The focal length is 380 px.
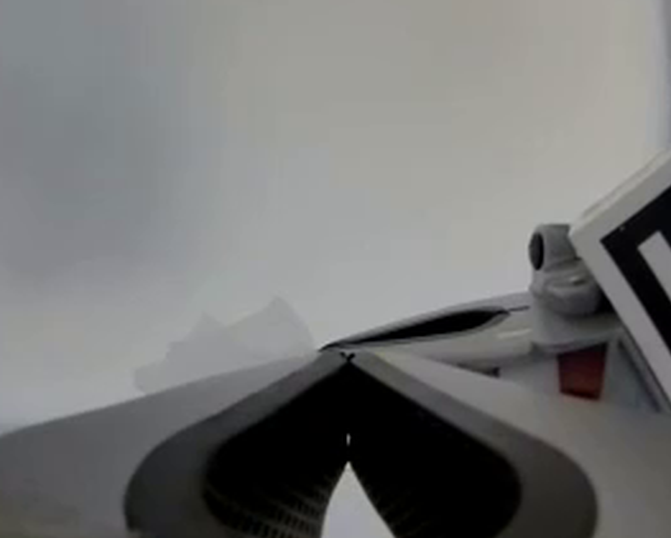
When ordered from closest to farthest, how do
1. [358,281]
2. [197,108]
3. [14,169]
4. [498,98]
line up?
[14,169], [197,108], [358,281], [498,98]

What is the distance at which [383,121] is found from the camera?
32.1cm

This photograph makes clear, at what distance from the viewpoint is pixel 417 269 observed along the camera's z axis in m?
0.414

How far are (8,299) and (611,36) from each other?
110.7 cm

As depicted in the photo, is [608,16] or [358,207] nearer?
[358,207]

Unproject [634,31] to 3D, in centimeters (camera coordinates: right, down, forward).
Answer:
(87.4, -61.6, 78.9)

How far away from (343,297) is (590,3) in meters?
0.764

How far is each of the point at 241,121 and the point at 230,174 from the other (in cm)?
3.8

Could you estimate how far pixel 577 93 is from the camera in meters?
0.586

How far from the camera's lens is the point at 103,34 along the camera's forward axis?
173mm

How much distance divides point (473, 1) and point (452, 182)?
0.696 ft

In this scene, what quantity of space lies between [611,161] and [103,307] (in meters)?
1.044

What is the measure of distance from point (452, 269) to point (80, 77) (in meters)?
0.415

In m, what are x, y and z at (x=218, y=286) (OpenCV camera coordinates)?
(-0.084, 0.015, 0.278)

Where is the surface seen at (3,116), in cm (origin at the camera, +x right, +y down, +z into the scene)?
(-18.3, -7.1, 16.0)

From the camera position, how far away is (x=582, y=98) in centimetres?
60.7

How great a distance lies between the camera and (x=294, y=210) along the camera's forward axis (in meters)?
0.295

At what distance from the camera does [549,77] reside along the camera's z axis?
0.503m

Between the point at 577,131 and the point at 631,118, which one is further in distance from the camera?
the point at 631,118

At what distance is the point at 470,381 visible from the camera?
9.3 centimetres

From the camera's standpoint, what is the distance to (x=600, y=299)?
131 millimetres

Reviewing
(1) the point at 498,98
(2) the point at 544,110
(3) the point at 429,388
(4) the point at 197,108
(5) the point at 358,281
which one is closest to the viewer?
(3) the point at 429,388

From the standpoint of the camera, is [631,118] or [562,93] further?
[631,118]
